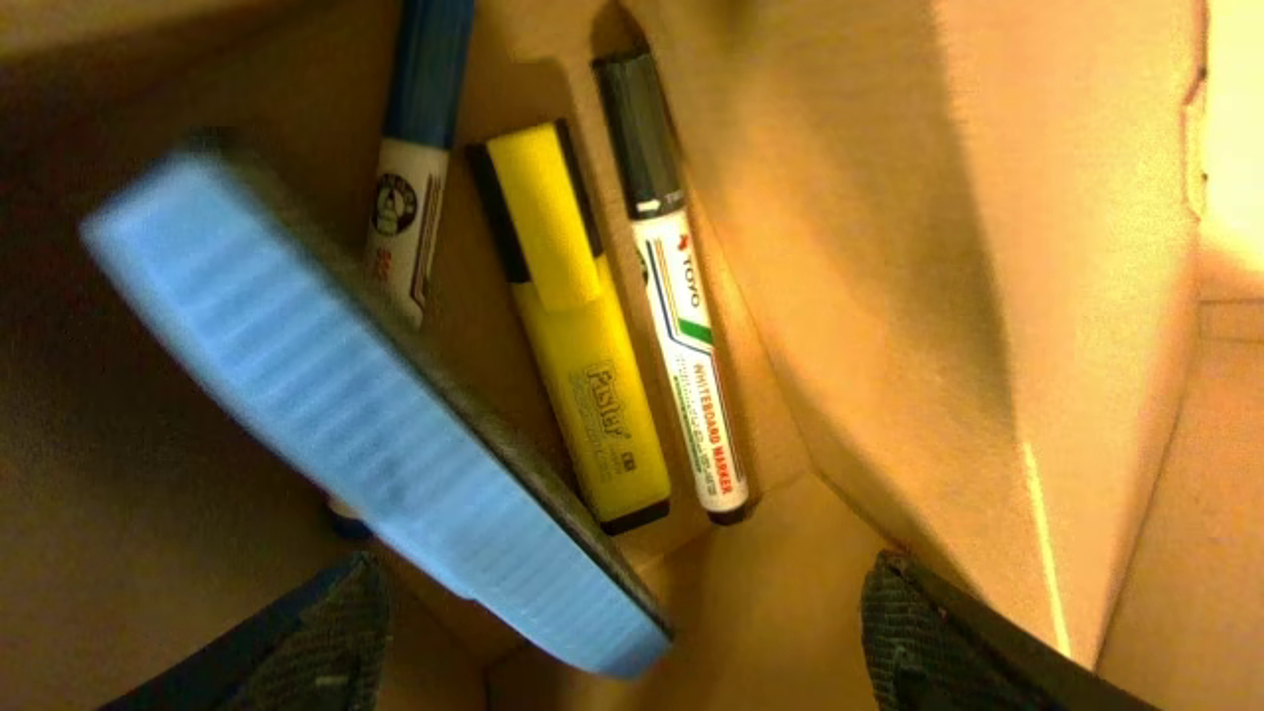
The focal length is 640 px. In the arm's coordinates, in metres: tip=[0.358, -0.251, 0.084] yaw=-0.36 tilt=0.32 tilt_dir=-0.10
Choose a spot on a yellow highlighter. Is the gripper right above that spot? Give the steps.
Yellow highlighter: pixel (524, 166)
Going straight down, the gripper lands at: (532, 371)
Gap right in the image ≈ 0.001 m
Gap up in the image ≈ 0.053 m
Image right, in the arm's axes = (cos(yaw), sin(yaw)) = (cos(-0.36), sin(-0.36)) = (0.936, -0.352)
Image up, in the arm's axes = (-sin(yaw), cos(yaw)) = (0.352, 0.936)
Move = gap right × image right + gap up × image up = 0.001 × (0.936, -0.352) + 0.053 × (0.352, 0.936) = (0.020, 0.049) m
Target = tip + move = (0.358, -0.251) + (0.020, 0.049) = (0.378, -0.202) m
Distance to move = √(0.020² + 0.049²) = 0.053 m
Lined up (within 0.02 m)? 0.053 ≥ 0.02, so no
